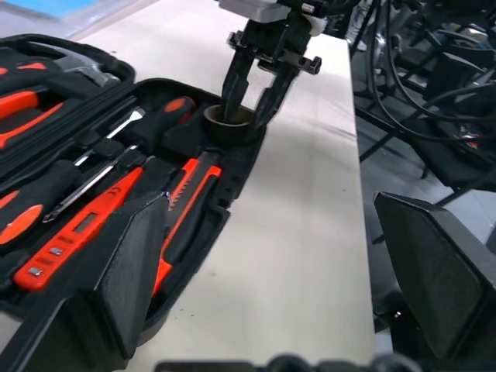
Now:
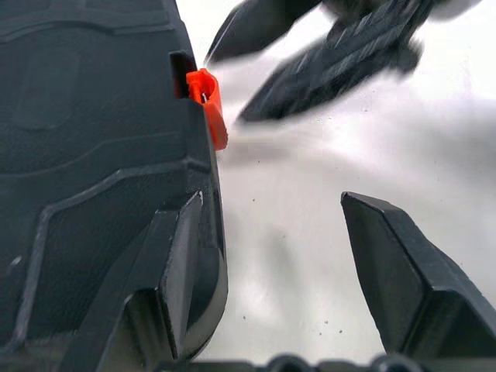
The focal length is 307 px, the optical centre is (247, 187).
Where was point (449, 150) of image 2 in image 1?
[292, 185]
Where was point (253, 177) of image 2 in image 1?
hidden
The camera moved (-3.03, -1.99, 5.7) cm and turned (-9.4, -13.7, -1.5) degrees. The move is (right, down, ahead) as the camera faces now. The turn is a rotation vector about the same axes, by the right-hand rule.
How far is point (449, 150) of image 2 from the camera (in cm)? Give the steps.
Match in image 1: (292, 185)
Lens distortion: small
Corrected for the turn = (292, 185) rotated by (9.4, 13.7, 1.5) degrees = (373, 134)
Shift in x = 373 − 449 = -76 px
Pixels from centre = 373 − 247 = 126 px
Depth = (focal length × move right − pixels from centre × move ahead) ÷ shift = (307 × (-3.03) − 126 × 5.7) ÷ (-76) = (-930.21 − 718.2) ÷ (-76) = -1648.41 ÷ (-76) = 21.7 cm
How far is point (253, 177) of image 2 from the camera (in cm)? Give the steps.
Match in image 1: hidden, so can't triangulate
Depth by eye ≈ 18.7 cm
